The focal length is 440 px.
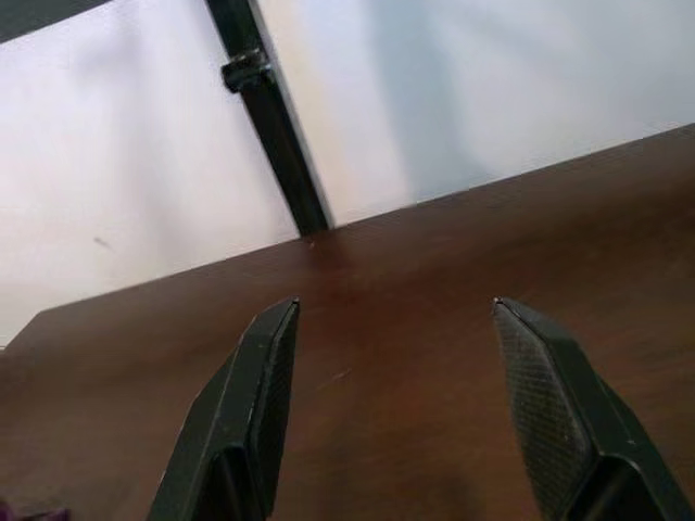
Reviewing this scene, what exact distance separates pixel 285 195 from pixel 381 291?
29.5 centimetres

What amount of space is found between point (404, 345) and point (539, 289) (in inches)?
4.09

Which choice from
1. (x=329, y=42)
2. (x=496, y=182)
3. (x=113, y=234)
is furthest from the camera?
(x=113, y=234)

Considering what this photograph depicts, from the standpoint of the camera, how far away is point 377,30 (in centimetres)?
68.1

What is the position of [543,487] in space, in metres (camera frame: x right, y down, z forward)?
(0.036, 0.042, 0.080)

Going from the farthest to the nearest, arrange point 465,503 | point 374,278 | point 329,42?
point 329,42 > point 374,278 > point 465,503

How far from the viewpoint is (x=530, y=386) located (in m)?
0.087

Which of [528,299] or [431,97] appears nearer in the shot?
[528,299]

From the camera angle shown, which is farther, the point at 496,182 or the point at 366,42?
the point at 366,42

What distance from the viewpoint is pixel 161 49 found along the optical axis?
675 mm

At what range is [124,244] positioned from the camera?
0.849 metres

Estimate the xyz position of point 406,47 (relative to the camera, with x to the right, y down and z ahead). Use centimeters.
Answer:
(9.4, -33.1, 69.5)

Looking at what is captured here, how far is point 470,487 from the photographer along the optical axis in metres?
0.195

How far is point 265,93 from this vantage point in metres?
0.559

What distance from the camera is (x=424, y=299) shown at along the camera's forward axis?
0.346 metres

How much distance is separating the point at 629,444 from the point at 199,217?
822 mm

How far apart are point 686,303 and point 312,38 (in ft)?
2.007

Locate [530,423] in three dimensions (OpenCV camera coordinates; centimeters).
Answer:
(3.6, 3.3, 8.7)

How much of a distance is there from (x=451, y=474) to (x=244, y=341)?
159 millimetres

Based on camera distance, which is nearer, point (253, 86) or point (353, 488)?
point (353, 488)

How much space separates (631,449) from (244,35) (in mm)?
572

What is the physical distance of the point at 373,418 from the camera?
0.818 feet

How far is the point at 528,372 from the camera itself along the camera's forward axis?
8.9cm
